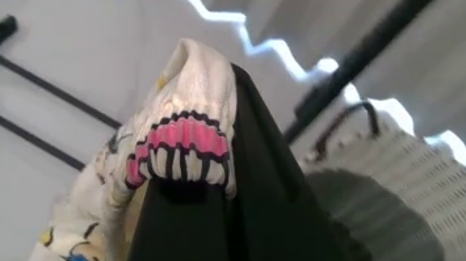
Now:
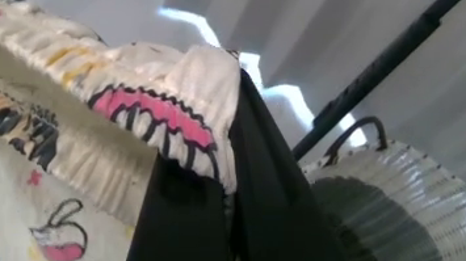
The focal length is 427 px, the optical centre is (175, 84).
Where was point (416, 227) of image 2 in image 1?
[413, 217]
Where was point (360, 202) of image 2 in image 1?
[350, 194]
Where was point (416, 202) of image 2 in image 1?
[413, 190]
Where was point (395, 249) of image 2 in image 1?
[390, 241]
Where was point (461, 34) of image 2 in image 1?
[444, 1]
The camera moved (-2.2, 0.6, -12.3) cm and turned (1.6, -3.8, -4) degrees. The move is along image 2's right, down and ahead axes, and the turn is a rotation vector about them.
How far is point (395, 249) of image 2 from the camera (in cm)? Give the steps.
In image 1: (390, 241)
Lens distortion: small
Without the rotation = (390, 241) rotated by (-1.6, 3.8, 4) degrees = (417, 277)
Parallax in y = 277 - 249 = 28 px
Pixels from centre = 277 - 84 = 193 px
Depth = (focal length · move down - pixels from centre · move ahead) / parallax = (427 · 0.6 - 193 · (-12.3)) / 28 = (256.2 - (-2373.9)) / 28 = 2630.1 / 28 = 93.9 cm
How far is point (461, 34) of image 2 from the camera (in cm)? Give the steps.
In image 1: (444, 1)
Lens distortion: small
Without the rotation = (444, 1) rotated by (-1.6, 3.8, 4) degrees = (489, 30)
Parallax in x = 489 - 461 = 28 px
Pixels from centre = 489 - 175 = 314 px
Depth = (focal length · move right - pixels from centre · move ahead) / parallax = (427 · (-2.2) - 314 · (-12.3)) / 28 = (-939.4 - (-3862.2)) / 28 = 2922.8 / 28 = 104.4 cm
